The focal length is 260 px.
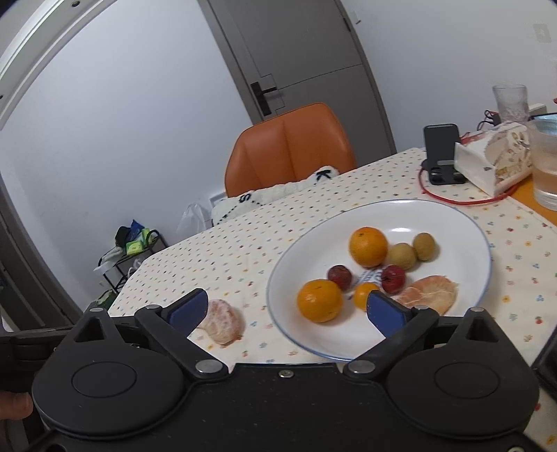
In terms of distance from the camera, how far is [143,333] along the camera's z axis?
0.245 ft

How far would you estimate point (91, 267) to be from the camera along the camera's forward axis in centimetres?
201.3

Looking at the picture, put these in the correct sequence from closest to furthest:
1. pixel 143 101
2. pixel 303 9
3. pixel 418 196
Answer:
1. pixel 418 196
2. pixel 303 9
3. pixel 143 101

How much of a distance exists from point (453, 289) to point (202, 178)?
180.3 centimetres

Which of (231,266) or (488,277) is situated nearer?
(488,277)

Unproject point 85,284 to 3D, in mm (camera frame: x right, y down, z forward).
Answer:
(-2128, 580, 2095)

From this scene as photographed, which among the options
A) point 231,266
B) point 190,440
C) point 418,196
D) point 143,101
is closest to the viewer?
point 190,440

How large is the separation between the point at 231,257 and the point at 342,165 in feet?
1.450

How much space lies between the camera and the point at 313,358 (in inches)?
7.83

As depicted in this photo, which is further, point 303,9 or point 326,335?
point 303,9

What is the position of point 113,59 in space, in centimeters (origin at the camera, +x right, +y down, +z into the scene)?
(-128.1, -126.1, 129.0)

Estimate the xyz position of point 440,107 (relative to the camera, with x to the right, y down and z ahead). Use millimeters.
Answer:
(725, -577, 968)

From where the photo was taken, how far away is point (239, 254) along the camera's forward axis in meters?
0.420

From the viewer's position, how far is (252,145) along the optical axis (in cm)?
89.2

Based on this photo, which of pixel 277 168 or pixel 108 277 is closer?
pixel 277 168

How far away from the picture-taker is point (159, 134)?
1596 millimetres

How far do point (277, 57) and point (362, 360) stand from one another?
1.793 metres

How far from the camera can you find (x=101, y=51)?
123.3 cm

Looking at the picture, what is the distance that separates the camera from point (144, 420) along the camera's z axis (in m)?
0.034

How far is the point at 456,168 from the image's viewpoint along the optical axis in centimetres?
32.8

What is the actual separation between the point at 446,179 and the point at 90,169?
2.282 meters

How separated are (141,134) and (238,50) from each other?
2.966 feet

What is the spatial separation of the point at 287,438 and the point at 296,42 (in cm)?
185.3
